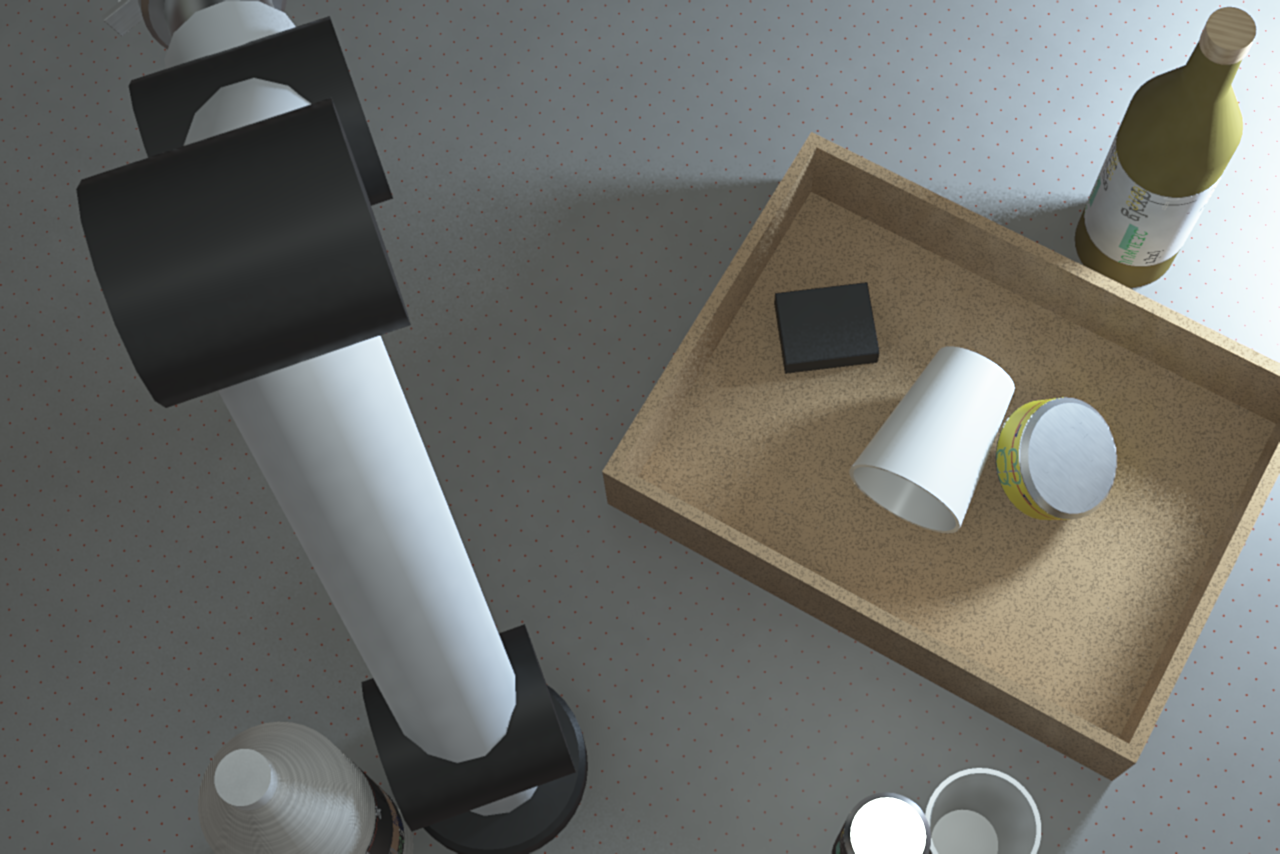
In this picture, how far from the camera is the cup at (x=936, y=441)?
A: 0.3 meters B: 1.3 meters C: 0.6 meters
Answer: B
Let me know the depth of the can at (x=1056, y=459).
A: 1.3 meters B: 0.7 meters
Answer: A
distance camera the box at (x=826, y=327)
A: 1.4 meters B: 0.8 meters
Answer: A
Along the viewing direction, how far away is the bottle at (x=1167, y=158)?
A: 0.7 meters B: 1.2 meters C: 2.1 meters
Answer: B
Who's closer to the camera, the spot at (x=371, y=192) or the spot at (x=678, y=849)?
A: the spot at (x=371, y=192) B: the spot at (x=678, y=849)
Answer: A
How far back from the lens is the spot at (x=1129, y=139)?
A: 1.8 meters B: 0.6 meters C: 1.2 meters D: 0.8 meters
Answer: C
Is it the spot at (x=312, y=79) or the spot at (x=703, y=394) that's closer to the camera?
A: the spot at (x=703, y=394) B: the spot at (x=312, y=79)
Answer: B
